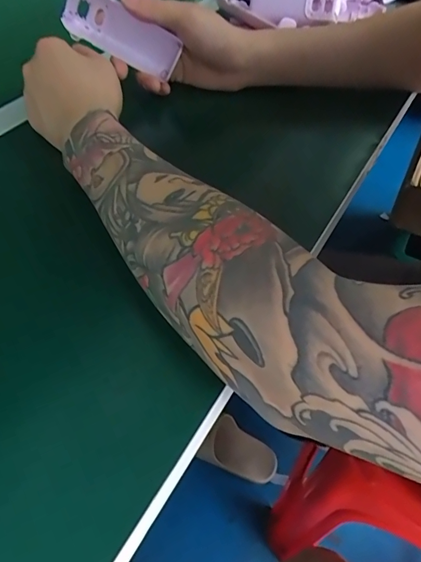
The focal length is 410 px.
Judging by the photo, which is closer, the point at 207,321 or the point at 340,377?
the point at 340,377

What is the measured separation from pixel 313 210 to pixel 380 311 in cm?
45.2

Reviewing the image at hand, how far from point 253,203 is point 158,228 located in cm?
33.3

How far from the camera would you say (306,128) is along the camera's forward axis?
19.40 inches

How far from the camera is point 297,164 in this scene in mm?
521

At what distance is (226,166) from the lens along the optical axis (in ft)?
1.531

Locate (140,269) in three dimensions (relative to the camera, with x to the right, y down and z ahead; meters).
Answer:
(-0.039, -0.006, 0.228)

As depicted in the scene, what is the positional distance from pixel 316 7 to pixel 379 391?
0.501 metres

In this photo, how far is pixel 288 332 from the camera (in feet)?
0.526

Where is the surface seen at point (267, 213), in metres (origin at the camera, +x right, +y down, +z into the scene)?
(0.076, -0.090, 0.550)

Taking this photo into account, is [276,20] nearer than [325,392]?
No

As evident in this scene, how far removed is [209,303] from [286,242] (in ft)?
0.156

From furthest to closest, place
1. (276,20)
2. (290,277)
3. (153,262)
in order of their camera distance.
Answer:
(276,20), (153,262), (290,277)

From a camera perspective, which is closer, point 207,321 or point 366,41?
point 207,321

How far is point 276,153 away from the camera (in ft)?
1.622

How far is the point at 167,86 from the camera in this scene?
40.5 centimetres

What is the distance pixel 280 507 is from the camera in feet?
2.611

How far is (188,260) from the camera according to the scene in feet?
0.641

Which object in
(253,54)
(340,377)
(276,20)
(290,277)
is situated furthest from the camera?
(276,20)

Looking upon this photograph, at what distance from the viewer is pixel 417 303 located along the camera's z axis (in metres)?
0.147

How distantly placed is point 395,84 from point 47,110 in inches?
13.25

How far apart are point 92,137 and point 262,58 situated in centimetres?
20.6

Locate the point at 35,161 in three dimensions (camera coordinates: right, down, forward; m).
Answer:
(-0.178, -0.122, 0.415)
